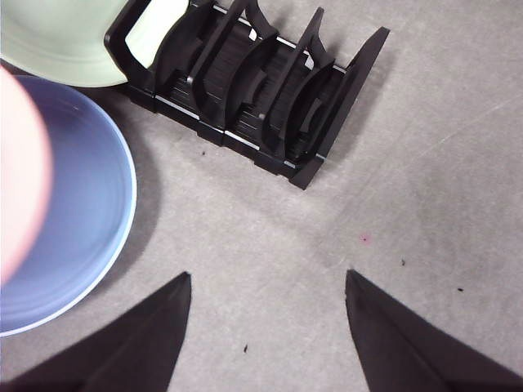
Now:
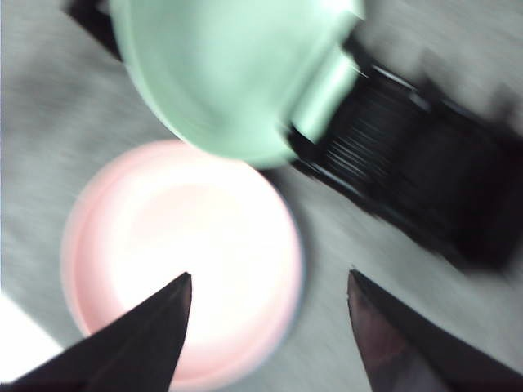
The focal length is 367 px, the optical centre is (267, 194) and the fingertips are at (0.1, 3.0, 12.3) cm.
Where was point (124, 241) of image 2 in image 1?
out of view
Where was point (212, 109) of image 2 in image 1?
[32, 28]
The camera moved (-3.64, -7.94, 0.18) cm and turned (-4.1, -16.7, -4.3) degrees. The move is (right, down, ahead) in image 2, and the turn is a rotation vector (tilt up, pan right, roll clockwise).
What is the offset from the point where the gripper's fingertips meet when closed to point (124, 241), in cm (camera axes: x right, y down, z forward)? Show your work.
In image 1: out of view, so can't triangulate
Estimated depth ≈ 34.7 cm
Right of the camera = (x - centre x) × depth / focal length = (124 - 267) × 34.7 / 367 = -13.5 cm
Down from the camera = (y - centre y) × depth / focal length = (241 - 194) × 34.7 / 367 = 4.4 cm
From the fingertips = (right, down, depth) - fingertips = (-13.5, 4.4, 34.7) - (0.1, 3.0, 12.3) = (-13.6, 1.4, 22.4) cm
Would closing now pinch that exact spot? no
